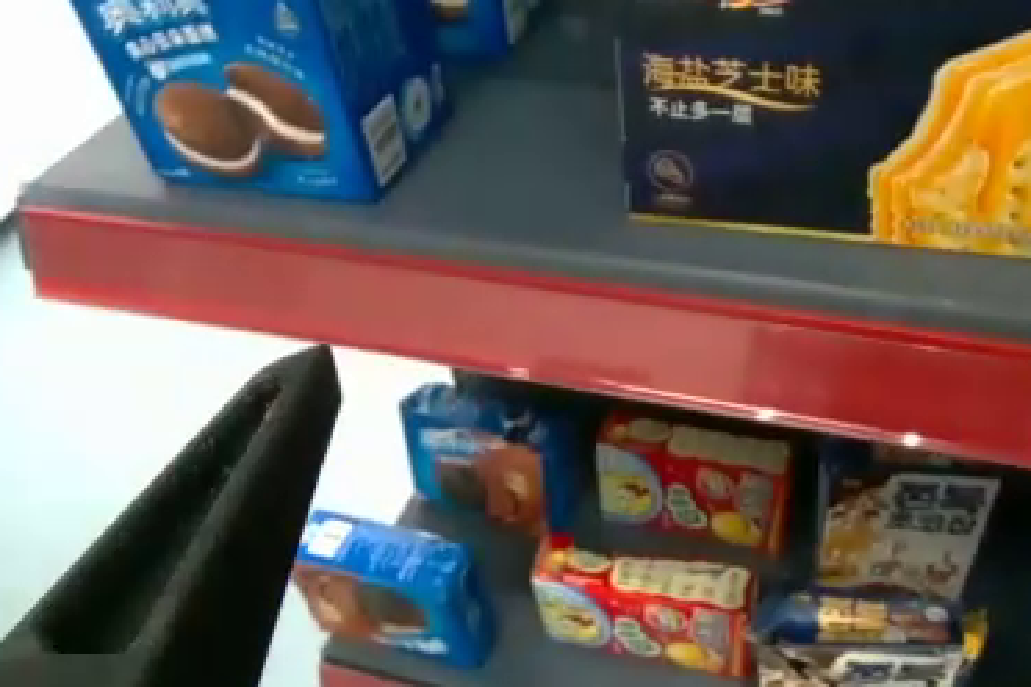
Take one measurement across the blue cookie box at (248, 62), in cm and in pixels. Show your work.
Physical size ≈ 12.5 cm
Opposite edges: (101, 62), (436, 62)
Apparent size = 436 − 101 = 335 px
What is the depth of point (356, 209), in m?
0.345
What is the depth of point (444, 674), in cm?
64.0
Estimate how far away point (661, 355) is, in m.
0.307
